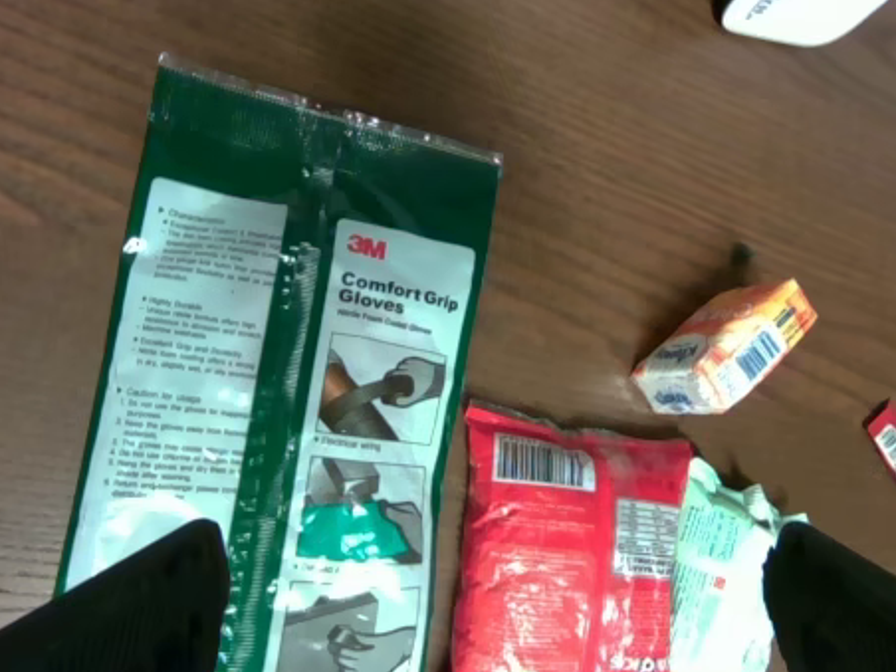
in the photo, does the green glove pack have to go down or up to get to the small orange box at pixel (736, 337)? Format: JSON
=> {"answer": "down"}
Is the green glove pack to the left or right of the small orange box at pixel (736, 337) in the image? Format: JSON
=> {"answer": "left"}
